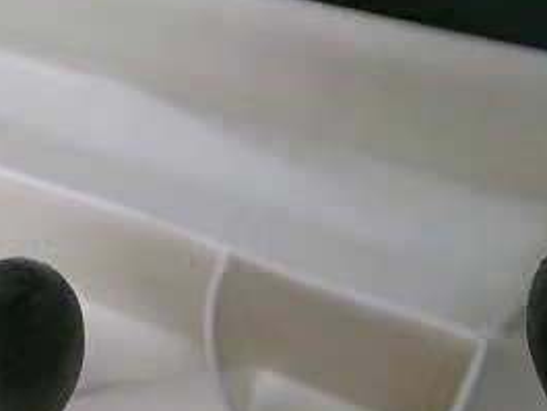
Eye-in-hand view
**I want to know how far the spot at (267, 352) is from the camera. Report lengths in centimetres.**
Looks like 13.0 centimetres.

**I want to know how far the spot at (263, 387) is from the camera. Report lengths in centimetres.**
Looks like 13.1 centimetres.

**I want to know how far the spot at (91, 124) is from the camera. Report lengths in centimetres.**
Looks like 17.4 centimetres.

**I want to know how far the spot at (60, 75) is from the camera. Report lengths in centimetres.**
Looks like 18.0 centimetres.

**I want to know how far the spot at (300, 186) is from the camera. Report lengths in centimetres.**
Looks like 15.7 centimetres.

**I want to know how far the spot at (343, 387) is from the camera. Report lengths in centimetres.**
Looks like 12.7 centimetres.

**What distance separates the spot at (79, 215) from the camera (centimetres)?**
The depth is 14.5 centimetres.

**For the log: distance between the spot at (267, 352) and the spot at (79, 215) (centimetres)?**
Straight line: 4.2 centimetres.

